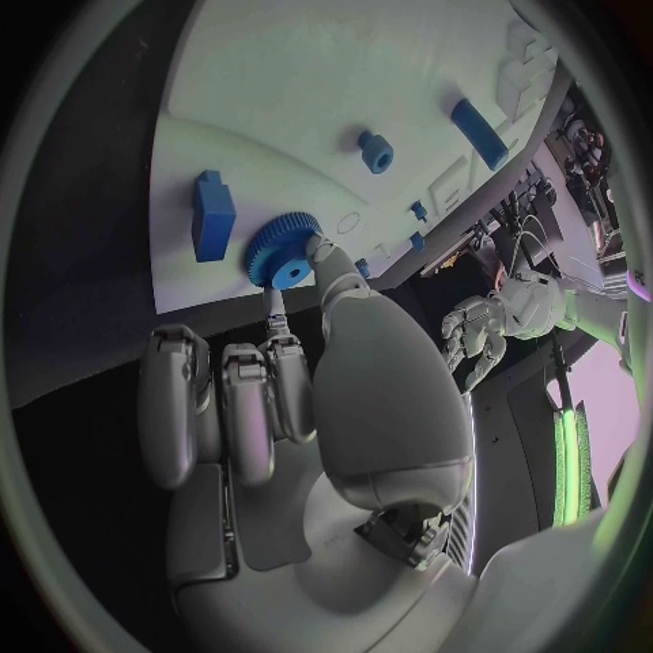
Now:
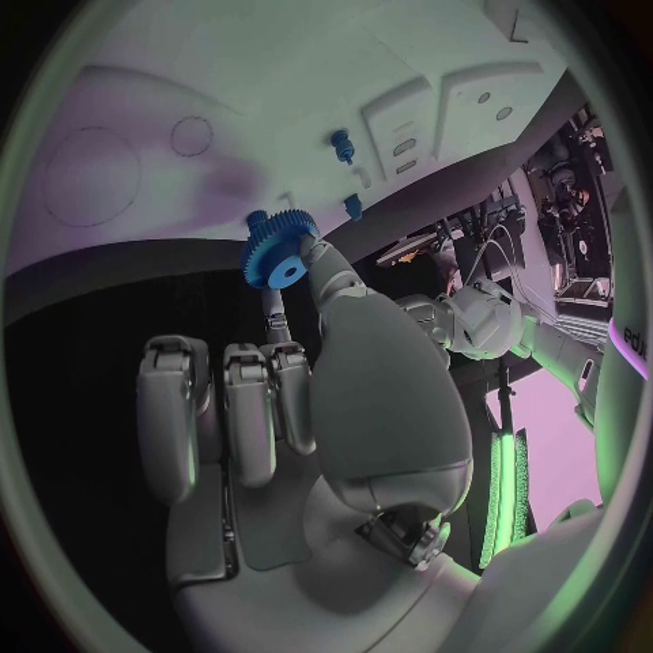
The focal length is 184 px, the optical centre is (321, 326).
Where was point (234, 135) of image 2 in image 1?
[366, 218]
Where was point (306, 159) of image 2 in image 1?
[395, 221]
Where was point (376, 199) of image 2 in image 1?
[430, 228]
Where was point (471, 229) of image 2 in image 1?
[505, 220]
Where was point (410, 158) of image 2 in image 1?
[455, 199]
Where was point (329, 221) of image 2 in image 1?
[398, 253]
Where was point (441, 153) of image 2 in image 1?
[474, 184]
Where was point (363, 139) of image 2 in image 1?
[428, 199]
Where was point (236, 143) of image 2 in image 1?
[365, 222]
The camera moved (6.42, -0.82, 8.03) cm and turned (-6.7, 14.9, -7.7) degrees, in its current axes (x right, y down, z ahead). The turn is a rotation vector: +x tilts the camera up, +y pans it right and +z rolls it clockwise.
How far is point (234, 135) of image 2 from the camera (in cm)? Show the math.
Match in image 1: (366, 218)
Lens distortion: too large to triangulate
Depth by eye: about 7.9 cm
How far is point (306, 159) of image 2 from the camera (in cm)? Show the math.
Match in image 1: (395, 221)
Lens distortion: too large to triangulate
Depth by eye: about 12.6 cm
